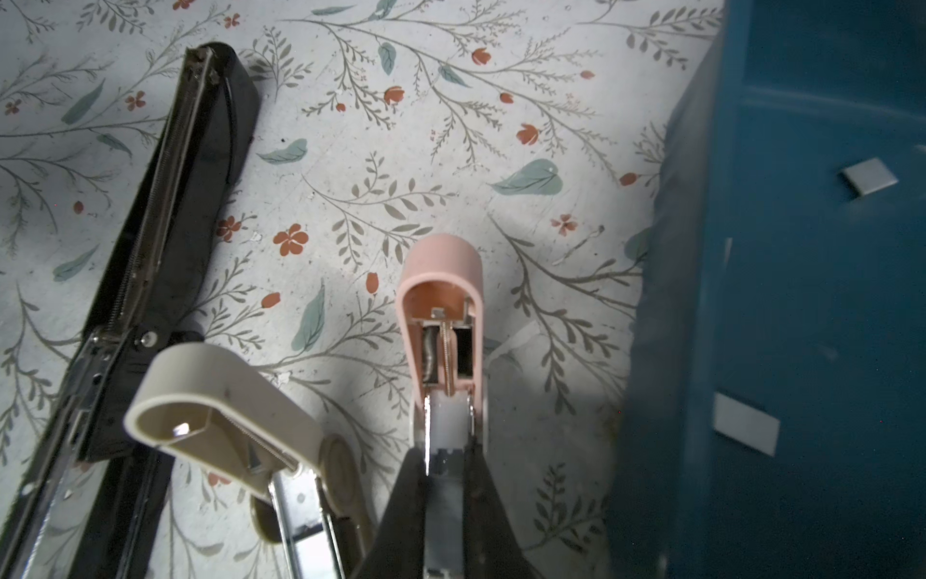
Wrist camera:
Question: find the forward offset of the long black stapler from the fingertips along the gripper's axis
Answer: Approx. 0.8 cm.

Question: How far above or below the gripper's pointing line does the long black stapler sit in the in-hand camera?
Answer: Around 3.4 cm down, I think.

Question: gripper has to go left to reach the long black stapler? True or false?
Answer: True.

